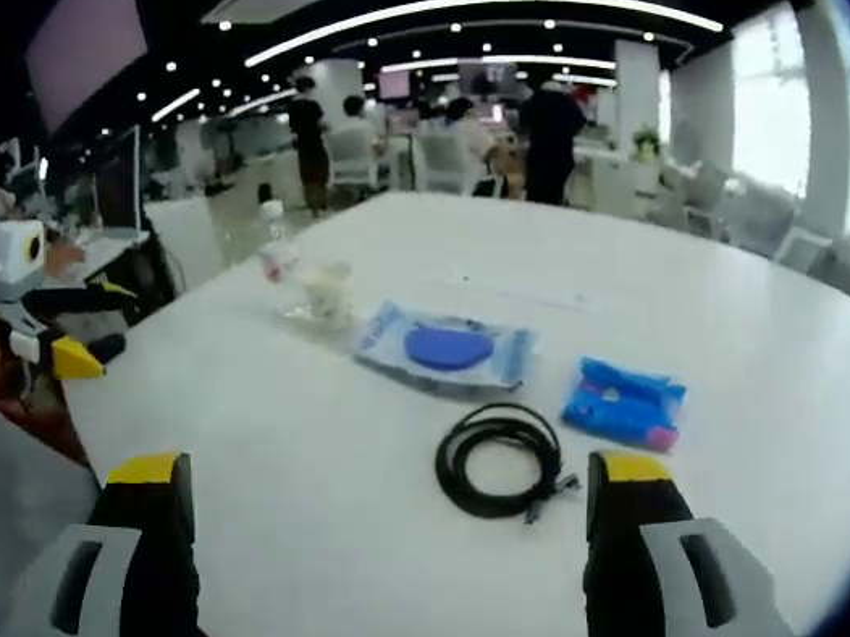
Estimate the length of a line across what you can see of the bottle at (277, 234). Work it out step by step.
True span ≈ 11.9 cm
Opposite edges: (277, 199), (277, 282)
Span in the image = 282 - 199 = 83 px
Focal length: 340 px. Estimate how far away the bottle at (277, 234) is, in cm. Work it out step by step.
Depth = focal length · true span / span in the image = 340 · 11.9 / 83 = 48.7 cm
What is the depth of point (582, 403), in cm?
29.0
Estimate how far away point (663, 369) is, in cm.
32.4
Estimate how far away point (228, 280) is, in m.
0.675
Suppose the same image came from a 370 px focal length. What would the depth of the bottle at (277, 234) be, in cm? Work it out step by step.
Depth = focal length · true span / span in the image = 370 · 11.9 / 83 = 53.0 cm
